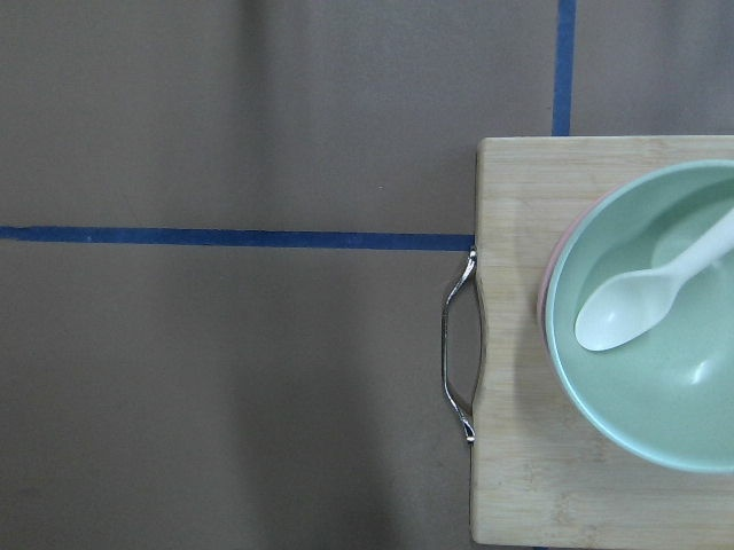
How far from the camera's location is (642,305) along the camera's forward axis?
10.51 inches

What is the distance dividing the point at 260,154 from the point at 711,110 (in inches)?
10.49

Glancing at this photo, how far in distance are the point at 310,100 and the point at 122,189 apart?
13.0 cm

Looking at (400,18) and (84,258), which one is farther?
(84,258)

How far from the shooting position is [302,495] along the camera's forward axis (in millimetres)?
337

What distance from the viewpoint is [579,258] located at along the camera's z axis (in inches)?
10.33

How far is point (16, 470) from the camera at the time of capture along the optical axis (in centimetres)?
34.8

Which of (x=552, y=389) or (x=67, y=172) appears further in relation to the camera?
(x=67, y=172)

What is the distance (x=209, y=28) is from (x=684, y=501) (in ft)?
1.309

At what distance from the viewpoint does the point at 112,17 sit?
1.069 feet

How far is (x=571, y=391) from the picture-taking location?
238 mm

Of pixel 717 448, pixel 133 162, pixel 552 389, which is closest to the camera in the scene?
pixel 717 448

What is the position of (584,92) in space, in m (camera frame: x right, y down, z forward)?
(0.126, -0.106, 0.310)

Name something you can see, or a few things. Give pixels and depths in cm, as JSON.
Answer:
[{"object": "bowl", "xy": [653, 401], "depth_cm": 27.2}, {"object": "cutting board", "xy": [515, 493], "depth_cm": 31.4}, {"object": "shiny metal handle", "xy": [445, 344], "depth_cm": 32.2}]

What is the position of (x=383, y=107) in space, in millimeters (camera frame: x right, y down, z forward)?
(9, -100, 318)

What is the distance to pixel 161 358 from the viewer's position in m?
0.337

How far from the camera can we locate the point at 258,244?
32.8 cm

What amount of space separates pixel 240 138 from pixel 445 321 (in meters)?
0.168
